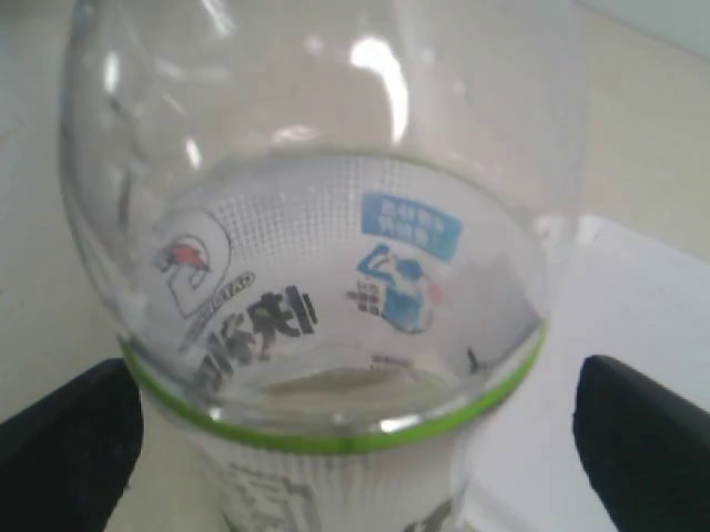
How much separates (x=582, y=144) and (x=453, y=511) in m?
0.279

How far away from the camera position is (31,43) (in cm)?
52.1

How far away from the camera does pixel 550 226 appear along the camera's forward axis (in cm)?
31.2

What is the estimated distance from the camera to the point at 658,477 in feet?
0.300

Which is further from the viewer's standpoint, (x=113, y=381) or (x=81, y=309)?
(x=81, y=309)

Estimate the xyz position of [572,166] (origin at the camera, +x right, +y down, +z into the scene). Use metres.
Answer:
(0.143, -0.050, 0.359)

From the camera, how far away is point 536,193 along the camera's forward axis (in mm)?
335

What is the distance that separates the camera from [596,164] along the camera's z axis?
0.363m

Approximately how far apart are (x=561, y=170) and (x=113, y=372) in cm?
31.6

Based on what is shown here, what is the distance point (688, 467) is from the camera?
84 mm

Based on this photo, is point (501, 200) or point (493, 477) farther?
point (501, 200)

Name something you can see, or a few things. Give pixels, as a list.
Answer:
- bottle (322, 299)

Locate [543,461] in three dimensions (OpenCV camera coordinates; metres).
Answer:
(0.071, 0.082, 0.206)

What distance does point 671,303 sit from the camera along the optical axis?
0.878 feet

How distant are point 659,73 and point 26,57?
55.7 centimetres

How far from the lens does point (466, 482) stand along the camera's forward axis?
0.654 feet

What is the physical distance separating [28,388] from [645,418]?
233 millimetres
